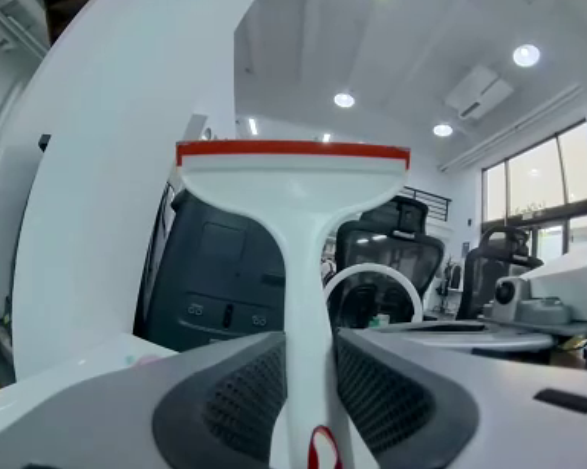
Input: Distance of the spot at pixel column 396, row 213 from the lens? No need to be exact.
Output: roughly 91 centimeters
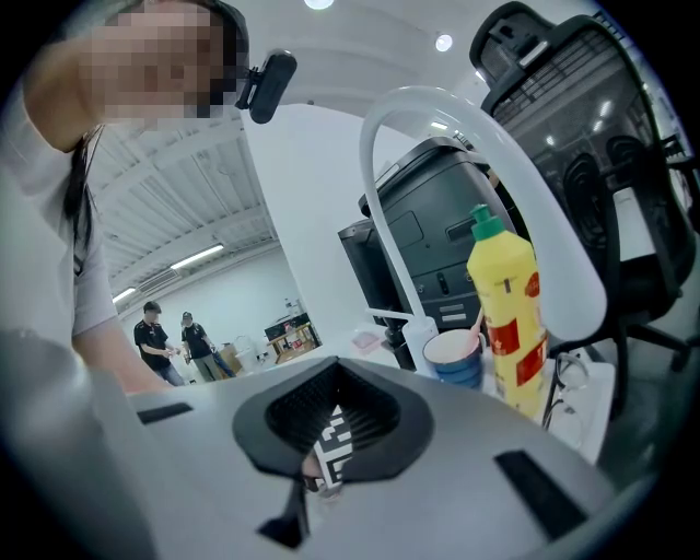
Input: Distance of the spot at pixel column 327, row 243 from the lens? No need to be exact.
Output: roughly 69 centimeters
